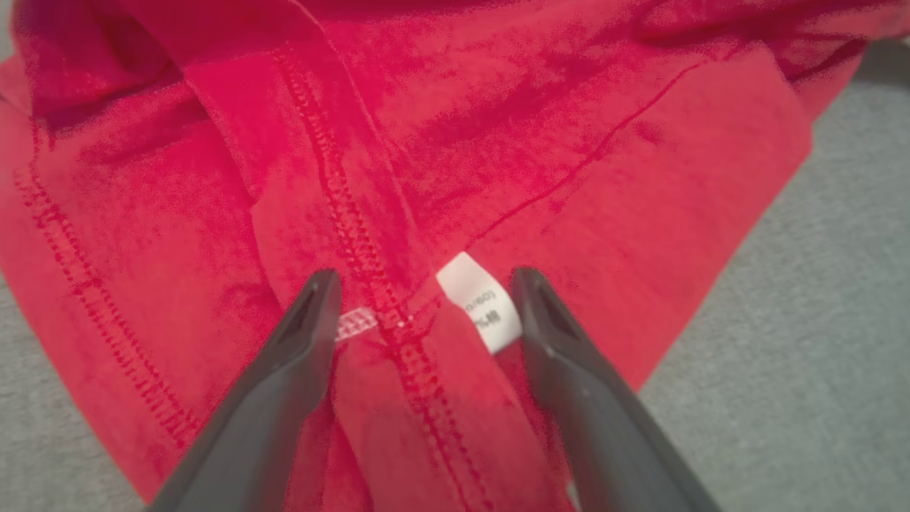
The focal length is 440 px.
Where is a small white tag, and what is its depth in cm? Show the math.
Pixel: (474, 290)
Opposite edges: (451, 260), (513, 340)
Apparent span = √((513 − 451)² + (340 − 260)²) = 101 px
Real span ≈ 2.6 cm
Distance from the camera = focal length × real span ÷ apparent span = 440 × 2.6 ÷ 101 = 11.3 cm
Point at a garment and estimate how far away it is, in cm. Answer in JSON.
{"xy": [371, 91], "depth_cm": 12.6}
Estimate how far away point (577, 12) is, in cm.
12.3
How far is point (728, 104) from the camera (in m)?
0.122
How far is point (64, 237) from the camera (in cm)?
10.8
